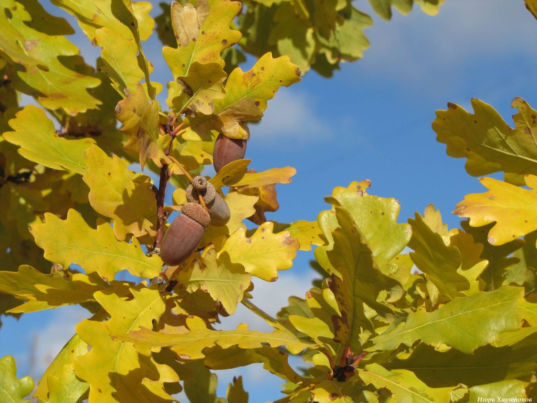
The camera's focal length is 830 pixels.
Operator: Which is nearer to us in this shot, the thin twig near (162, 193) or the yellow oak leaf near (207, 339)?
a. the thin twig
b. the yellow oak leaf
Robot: b. the yellow oak leaf
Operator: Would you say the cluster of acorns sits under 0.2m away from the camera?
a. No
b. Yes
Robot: a. No
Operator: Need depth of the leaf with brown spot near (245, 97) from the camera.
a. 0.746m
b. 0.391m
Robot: b. 0.391m
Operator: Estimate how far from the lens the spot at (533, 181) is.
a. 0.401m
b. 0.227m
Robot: a. 0.401m
